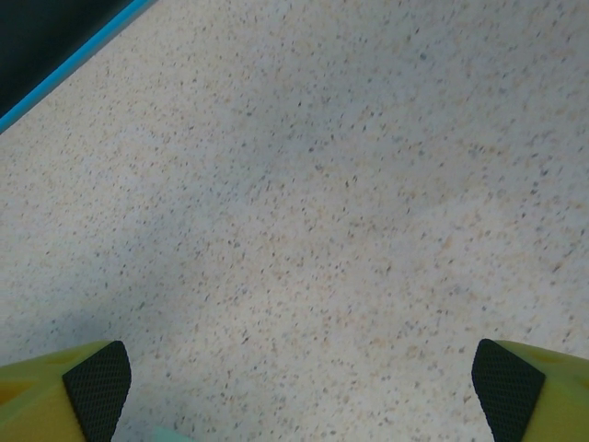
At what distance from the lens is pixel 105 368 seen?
0.272ft

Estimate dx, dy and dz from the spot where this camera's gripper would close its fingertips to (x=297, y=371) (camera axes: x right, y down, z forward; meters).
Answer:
(0.000, 0.063, 0.146)

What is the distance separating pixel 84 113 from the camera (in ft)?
1.24

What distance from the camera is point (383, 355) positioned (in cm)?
22.1

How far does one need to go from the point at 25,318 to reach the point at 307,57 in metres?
0.36

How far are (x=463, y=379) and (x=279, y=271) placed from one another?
0.433 feet

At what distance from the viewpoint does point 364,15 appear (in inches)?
10.62

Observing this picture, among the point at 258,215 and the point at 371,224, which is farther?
the point at 258,215

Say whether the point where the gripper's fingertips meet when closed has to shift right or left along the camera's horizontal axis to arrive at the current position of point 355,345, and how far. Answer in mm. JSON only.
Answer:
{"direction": "right", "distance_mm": 37}

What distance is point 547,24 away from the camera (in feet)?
0.72

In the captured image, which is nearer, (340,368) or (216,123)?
(340,368)

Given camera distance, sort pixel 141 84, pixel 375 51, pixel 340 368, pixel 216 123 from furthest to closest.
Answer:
pixel 141 84 > pixel 216 123 > pixel 375 51 > pixel 340 368

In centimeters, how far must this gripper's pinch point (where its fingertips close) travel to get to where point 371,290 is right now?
14.6

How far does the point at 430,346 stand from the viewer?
212mm

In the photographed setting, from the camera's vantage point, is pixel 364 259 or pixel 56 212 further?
pixel 56 212

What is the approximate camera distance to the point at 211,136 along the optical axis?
305mm

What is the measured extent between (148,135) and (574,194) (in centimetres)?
32.8

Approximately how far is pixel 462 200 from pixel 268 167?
13.9 cm

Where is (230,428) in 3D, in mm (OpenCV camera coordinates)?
(-46, 142, 249)

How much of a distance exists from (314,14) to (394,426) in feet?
0.99

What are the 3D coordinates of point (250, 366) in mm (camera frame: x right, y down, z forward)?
(-32, 100, 252)

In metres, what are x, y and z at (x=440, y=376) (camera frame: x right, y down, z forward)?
(0.084, 0.087, 0.207)

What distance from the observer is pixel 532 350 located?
0.267 ft

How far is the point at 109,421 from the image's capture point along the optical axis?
0.09m

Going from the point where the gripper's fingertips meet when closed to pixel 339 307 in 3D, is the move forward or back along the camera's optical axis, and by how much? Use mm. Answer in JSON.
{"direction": "forward", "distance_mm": 144}

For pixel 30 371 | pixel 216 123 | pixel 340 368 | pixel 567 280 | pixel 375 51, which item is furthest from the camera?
pixel 216 123

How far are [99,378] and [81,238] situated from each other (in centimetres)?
30.9
